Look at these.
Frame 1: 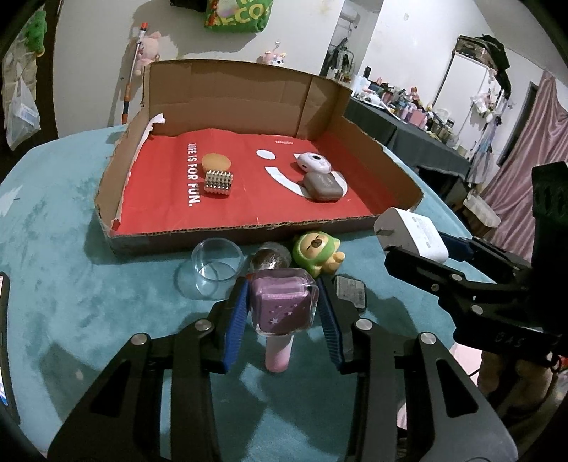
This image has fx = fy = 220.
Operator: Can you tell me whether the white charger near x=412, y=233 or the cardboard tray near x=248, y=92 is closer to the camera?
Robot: the white charger
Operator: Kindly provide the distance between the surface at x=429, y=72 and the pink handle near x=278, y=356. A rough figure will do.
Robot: 2322 mm
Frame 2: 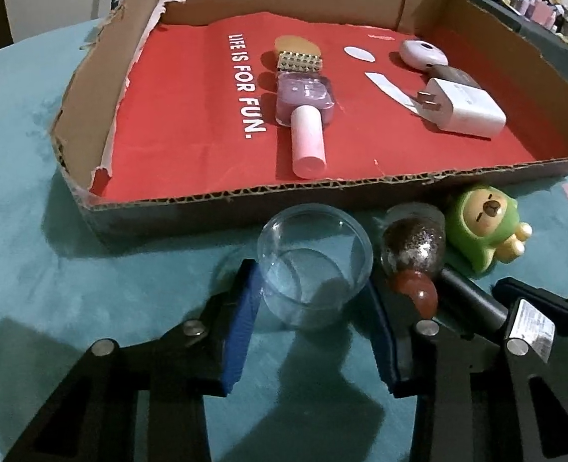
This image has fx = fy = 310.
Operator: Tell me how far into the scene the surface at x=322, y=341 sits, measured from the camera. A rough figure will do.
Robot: 118 mm
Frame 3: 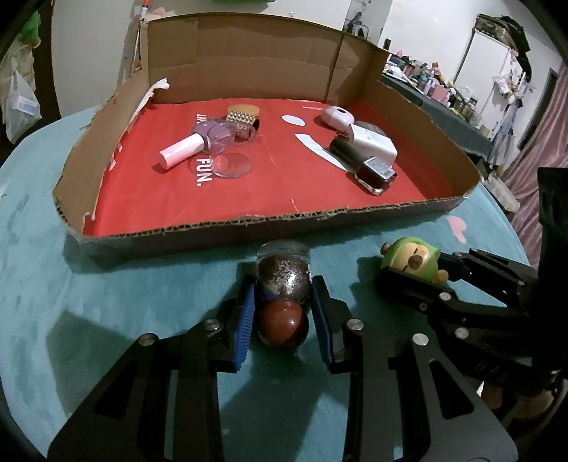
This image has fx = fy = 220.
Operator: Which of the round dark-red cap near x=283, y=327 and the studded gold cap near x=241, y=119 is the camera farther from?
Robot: the studded gold cap
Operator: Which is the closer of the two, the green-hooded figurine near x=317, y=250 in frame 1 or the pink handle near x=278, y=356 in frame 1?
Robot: the pink handle
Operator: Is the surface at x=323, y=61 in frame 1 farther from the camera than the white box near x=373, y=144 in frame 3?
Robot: yes
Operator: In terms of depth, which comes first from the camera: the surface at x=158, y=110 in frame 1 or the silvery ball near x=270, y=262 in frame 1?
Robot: the silvery ball near x=270, y=262 in frame 1
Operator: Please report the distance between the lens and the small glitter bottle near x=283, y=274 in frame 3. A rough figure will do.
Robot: 107 mm
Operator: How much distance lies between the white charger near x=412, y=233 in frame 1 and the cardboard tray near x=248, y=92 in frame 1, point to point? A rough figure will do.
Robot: 336 mm
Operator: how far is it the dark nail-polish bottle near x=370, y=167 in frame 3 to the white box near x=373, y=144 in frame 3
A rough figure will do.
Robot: 51 mm
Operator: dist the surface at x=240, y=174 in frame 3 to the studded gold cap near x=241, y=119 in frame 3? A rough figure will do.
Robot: 67 mm
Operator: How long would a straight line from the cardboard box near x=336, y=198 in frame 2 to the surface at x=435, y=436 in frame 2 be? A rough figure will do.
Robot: 92 mm
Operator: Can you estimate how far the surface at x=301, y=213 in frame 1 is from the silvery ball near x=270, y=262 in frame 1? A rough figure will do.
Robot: 99 mm
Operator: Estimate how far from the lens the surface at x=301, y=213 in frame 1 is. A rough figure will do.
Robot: 257 mm
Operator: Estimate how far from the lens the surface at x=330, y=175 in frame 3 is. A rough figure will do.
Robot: 201 mm
